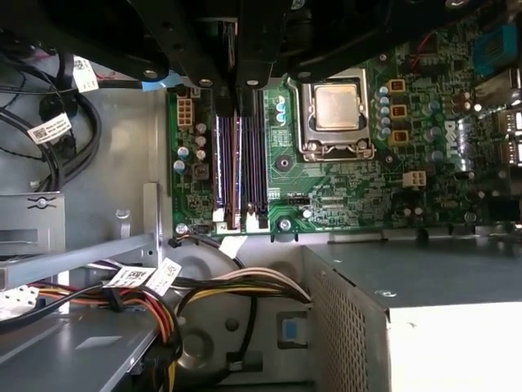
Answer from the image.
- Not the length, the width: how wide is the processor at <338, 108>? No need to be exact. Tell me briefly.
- Close to 32 mm.
